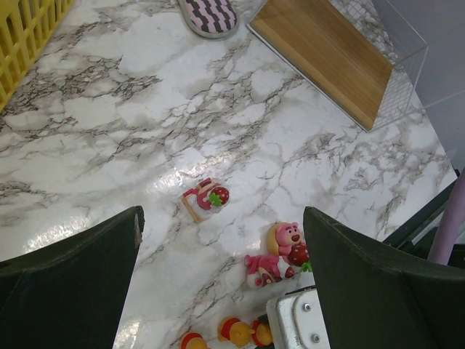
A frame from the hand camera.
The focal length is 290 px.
Prompt: tool tip to the tiny orange bear near (235,331), distance please
[meters] Digits only.
Response: 0.23

